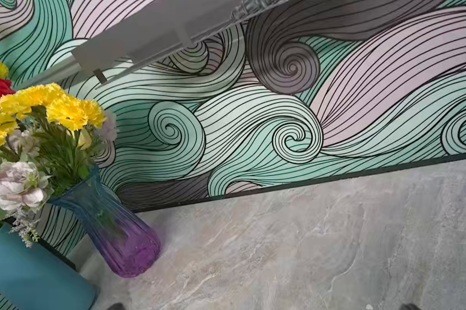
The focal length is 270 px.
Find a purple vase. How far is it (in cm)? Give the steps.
Location: (126, 240)
Edges: (74, 186), (147, 268)
Size in the image = sqrt((147 - 74)**2 + (268 - 186)**2) = 110 px
Real size ~ 22.0 cm
Distance from the camera = focal length * real size / size in the image = 270 * 22.0 / 110 = 54.0 cm
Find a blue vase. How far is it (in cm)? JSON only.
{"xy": [31, 276], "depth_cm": 47.2}
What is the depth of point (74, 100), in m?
0.410
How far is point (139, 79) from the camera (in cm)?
59.7
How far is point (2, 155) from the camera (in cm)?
40.0
